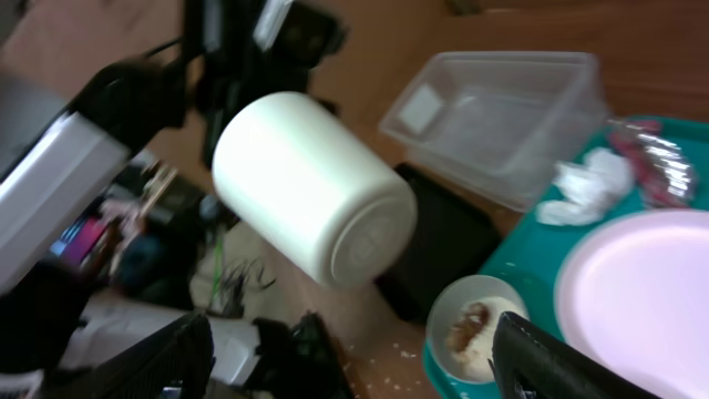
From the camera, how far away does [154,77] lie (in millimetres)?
277

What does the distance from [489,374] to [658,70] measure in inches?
17.39

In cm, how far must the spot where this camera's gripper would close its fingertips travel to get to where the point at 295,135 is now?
10.8

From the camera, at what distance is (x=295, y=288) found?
773 mm

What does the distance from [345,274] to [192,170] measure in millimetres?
791

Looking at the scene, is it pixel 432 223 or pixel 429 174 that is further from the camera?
pixel 429 174

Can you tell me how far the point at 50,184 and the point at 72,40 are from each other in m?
0.623

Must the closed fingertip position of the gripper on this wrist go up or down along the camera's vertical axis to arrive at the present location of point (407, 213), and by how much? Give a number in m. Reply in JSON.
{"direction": "up", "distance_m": 0.027}

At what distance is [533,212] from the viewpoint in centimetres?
46.3

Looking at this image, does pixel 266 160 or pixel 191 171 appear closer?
pixel 266 160

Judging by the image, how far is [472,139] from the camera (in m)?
0.629

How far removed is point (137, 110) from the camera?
0.928 feet

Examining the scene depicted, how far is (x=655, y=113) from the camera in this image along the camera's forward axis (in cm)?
43.5

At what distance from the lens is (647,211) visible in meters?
0.379

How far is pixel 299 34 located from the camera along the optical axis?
9.51 inches

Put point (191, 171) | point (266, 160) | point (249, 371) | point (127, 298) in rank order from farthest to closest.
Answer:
point (191, 171) → point (249, 371) → point (127, 298) → point (266, 160)

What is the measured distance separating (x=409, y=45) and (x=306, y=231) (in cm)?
95.4

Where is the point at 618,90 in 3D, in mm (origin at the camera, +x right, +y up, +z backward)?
(366, 147, -487)

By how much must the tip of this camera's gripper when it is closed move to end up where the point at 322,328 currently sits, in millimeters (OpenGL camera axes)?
(-49, -193, -534)

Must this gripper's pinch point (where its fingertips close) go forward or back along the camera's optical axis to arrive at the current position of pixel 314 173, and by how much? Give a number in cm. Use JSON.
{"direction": "forward", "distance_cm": 7.0}

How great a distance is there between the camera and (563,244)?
424 mm

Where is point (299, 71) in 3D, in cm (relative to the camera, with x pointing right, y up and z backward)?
(-3.7, 9.2, -26.1)

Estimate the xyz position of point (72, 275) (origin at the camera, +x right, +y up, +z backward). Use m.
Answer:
(-0.295, -0.082, -0.377)

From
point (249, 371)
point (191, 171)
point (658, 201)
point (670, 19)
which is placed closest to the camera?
point (658, 201)

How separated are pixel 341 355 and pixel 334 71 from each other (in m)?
0.692

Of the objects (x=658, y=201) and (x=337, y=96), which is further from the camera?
(x=337, y=96)
